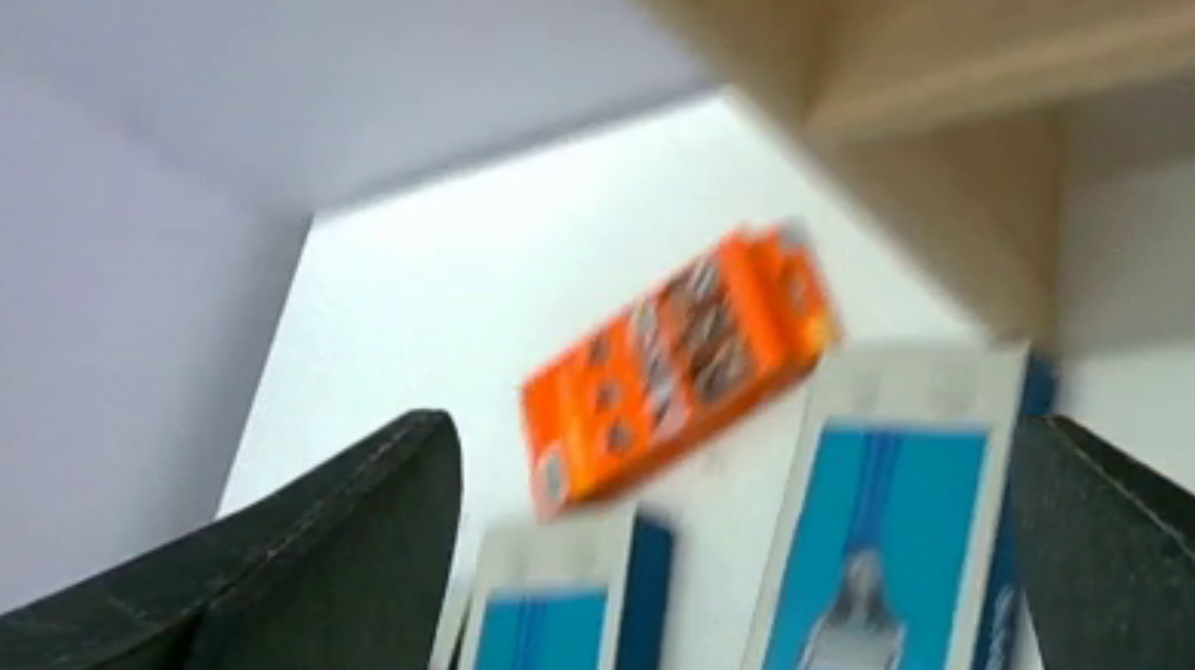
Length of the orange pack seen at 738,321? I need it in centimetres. Somewhere around 20.1cm.
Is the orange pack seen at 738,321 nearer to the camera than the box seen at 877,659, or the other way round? The box is the nearer one.
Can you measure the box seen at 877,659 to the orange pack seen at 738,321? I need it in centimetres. About 20.9cm.
